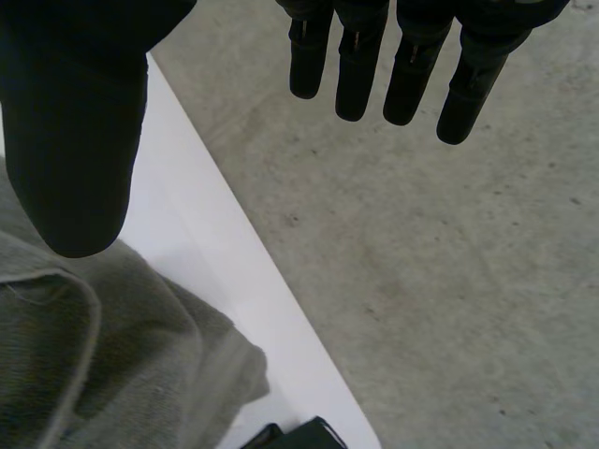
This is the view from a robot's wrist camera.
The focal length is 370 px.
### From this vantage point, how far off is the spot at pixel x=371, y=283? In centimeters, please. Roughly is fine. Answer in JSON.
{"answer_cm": 61}

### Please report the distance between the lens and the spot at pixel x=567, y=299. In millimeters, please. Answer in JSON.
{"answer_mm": 520}

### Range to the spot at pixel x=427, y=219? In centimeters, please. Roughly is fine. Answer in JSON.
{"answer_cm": 57}

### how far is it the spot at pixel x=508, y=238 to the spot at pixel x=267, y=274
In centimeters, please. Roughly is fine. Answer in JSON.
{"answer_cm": 37}

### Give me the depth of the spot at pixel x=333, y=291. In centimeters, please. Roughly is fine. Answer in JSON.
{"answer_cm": 64}

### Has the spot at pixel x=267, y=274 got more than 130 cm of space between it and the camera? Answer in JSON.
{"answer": false}

